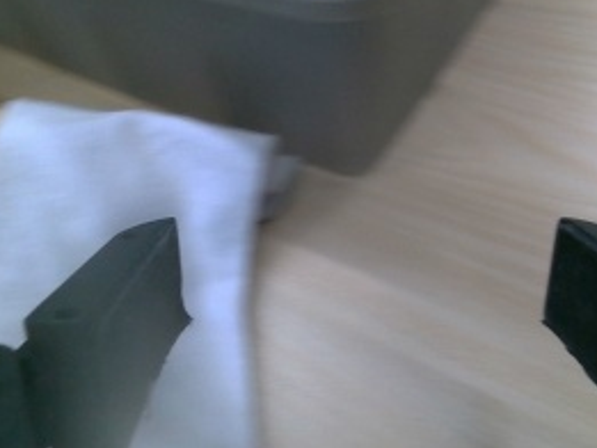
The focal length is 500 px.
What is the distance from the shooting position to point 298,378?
14.3 centimetres

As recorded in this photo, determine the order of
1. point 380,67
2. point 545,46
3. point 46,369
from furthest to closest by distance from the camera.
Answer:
point 545,46 > point 380,67 > point 46,369

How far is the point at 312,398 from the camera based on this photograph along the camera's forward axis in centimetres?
13.9

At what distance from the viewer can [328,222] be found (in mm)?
173

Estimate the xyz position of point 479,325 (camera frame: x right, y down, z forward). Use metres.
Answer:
(0.053, 0.030, 0.145)

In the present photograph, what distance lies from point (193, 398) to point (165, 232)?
70mm

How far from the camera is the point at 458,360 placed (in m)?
0.140

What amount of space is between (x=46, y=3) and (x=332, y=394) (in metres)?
0.184

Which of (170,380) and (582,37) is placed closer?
(170,380)

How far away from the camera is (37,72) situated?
0.825 feet

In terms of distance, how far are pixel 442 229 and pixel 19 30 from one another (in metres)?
0.213

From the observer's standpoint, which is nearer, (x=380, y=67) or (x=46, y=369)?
(x=46, y=369)

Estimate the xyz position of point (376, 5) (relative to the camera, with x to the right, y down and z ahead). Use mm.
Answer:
(19, -52, 116)

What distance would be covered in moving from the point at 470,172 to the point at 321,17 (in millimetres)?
89

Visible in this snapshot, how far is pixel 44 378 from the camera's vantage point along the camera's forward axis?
0.066 meters

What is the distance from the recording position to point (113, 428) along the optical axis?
70 millimetres

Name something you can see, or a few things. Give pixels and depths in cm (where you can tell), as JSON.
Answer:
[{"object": "sock", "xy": [99, 190], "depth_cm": 15.3}, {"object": "bin", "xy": [213, 10]}]

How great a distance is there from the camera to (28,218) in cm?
15.3
